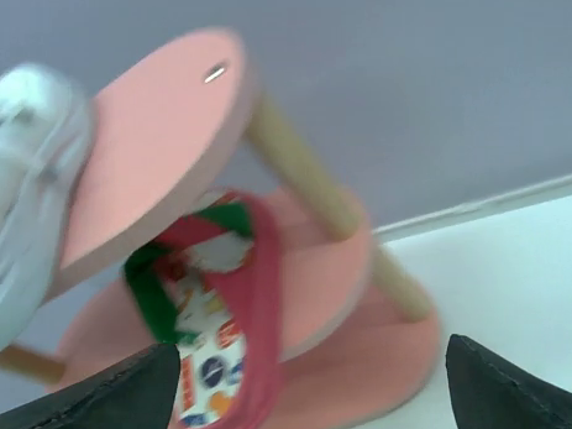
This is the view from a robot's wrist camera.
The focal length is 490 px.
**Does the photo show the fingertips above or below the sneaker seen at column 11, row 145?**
Below.

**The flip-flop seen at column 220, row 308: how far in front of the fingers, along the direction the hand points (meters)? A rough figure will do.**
0.14m.

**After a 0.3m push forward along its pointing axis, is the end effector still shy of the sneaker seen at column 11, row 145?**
Nope.

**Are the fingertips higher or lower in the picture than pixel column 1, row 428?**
Higher.

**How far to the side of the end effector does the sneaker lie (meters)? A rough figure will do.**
0.16m to the left.

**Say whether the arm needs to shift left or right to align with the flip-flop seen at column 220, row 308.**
Left.

